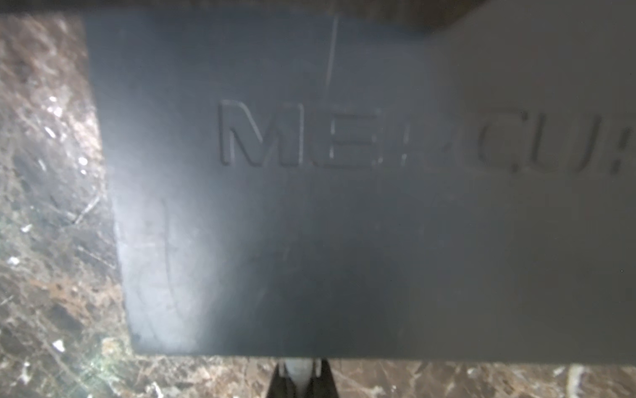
Estimate how far from the lens the surface at x=13, y=110 is. Report lengths in mm.
78 mm
Order the surface at x=620, y=386 and the surface at x=17, y=141 by distance to the camera: which is closest?
the surface at x=17, y=141
Please report the distance between the lens and the surface at x=100, y=368. Report lengths in mm.
102 mm
